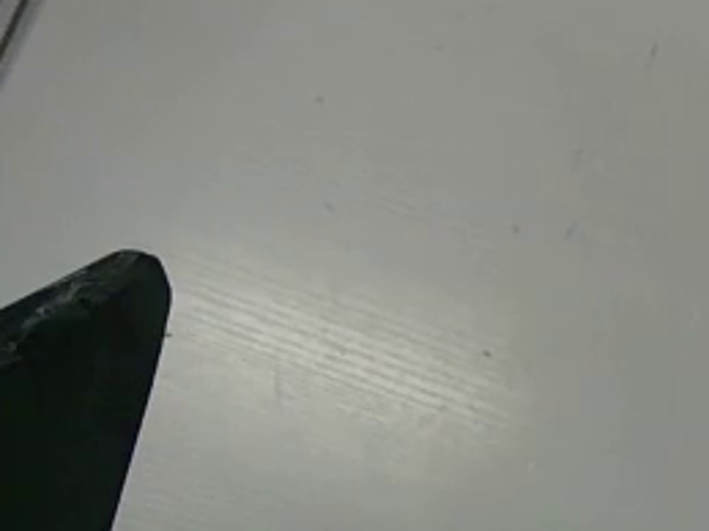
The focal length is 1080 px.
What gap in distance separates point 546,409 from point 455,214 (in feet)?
0.335

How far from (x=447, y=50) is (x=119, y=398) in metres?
0.424

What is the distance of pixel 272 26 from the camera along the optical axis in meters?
0.549

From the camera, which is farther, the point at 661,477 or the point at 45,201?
the point at 45,201

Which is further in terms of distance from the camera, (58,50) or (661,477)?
(58,50)

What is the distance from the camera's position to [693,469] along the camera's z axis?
0.494m

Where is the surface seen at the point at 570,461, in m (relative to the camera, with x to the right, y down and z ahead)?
(0.101, 0.090, 0.498)

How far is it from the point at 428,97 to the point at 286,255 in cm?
10.6

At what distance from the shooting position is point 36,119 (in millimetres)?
545

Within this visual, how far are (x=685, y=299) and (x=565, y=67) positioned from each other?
132mm

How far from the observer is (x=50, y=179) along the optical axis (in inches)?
21.20

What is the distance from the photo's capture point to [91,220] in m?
0.533

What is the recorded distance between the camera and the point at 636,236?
1.696 ft

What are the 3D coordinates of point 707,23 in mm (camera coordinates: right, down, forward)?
(184, -126, 537)

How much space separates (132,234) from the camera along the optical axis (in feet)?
1.742

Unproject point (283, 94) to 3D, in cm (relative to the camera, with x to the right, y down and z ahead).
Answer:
(-3.5, -8.6, 54.1)

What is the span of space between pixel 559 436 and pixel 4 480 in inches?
16.28

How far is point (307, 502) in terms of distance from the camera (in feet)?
1.647

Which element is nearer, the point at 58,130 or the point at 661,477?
the point at 661,477

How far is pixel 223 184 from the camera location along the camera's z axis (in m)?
0.534

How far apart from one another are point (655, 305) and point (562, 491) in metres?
0.098
